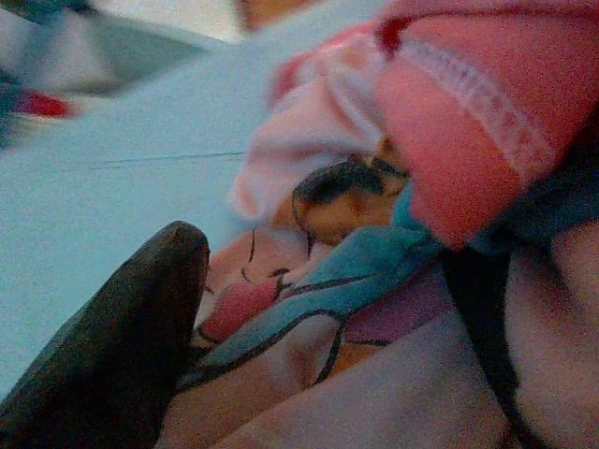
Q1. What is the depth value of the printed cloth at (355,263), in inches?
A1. 3.0in.

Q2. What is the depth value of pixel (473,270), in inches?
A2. 2.8in.

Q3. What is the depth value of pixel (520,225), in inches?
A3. 2.5in.

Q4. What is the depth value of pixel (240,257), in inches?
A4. 4.2in.

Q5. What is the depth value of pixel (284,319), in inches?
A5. 3.0in.

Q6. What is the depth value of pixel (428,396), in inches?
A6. 2.6in.

